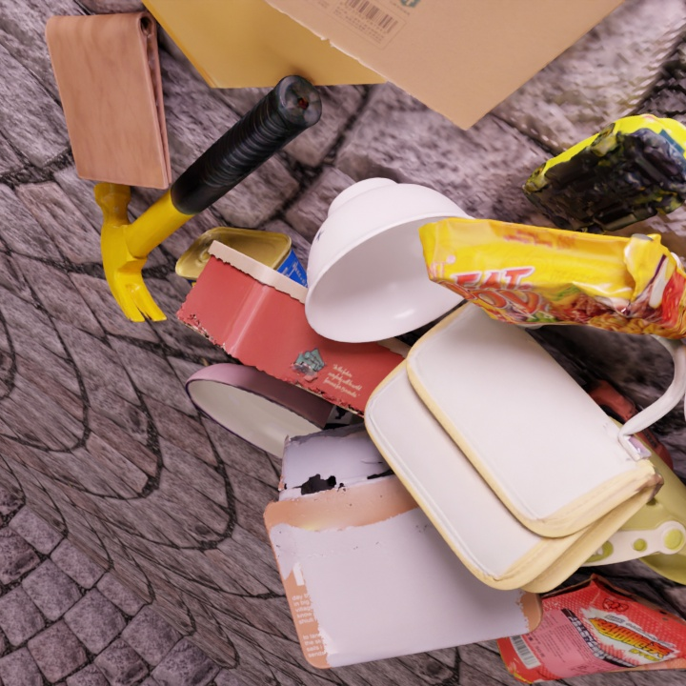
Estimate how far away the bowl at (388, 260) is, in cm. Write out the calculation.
Endpoints: (386, 178), (386, 339)
Real size ≈ 9.8 cm
Size in the image = 339 − 178 = 161 px
Focal length ≈ 870 px
Depth = focal length × real size / size in the image = 870 × 9.8 / 161 = 53.0 cm
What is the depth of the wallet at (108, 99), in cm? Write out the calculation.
Endpoints: (98, 14), (116, 183)
Real size ≈ 11.8 cm
Size in the image = √((116 − 98)² + (183 − 14)²) = 170 px
Depth = focal length × real size / size in the image = 870 × 11.8 / 170 = 60.4 cm
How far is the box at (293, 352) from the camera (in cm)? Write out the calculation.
Endpoints: (195, 280), (377, 385)
Real size ≈ 14.6 cm
Size in the image = √((377 − 195)² + (385 − 280)²) = 210 px
Depth = focal length × real size / size in the image = 870 × 14.6 / 210 = 60.5 cm
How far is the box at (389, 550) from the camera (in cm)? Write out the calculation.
Endpoints: (302, 653), (539, 602)
Real size ≈ 18.0 cm
Size in the image = √((539 − 302)² + (653 − 602)²) = 242 px
Depth = focal length × real size / size in the image = 870 × 18.0 / 242 = 64.7 cm
